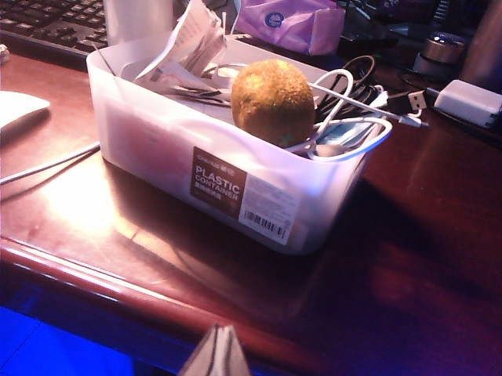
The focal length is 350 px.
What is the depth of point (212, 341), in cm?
8.5
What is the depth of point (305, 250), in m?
0.258
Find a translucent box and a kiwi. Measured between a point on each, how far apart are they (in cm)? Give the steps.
Translucent box: at (157, 148), depth ~ 27.1 cm
Kiwi: at (274, 103), depth ~ 23.5 cm
Difference in the image plane ~ 9.1 cm
Depth difference = 27.1 - 23.5 = 3.6 cm
Straight-line distance = sqrt(difference in the image plane**2 + depth difference**2) = sqrt(9.1**2 + 3.6**2) = 9.8 cm
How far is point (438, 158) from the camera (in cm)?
40.6
